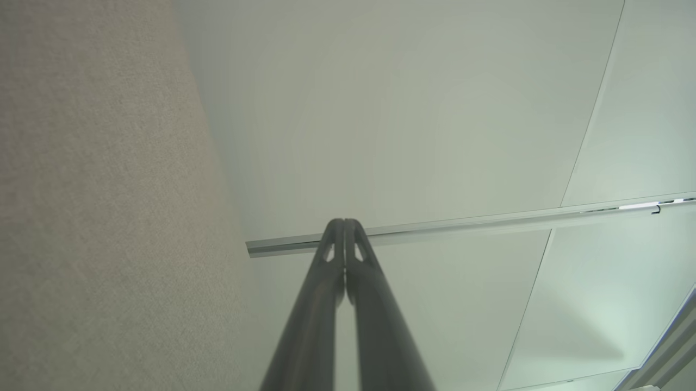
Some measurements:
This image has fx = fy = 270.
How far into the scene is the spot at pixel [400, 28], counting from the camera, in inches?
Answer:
around 23.1 inches
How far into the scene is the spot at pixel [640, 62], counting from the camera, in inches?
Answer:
around 26.1 inches
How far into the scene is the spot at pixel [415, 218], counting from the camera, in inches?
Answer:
around 33.0 inches
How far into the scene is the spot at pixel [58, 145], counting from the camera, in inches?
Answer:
around 5.9 inches
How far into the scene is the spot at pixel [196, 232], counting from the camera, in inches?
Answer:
around 11.7 inches
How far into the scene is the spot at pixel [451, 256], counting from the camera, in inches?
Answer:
around 36.5 inches
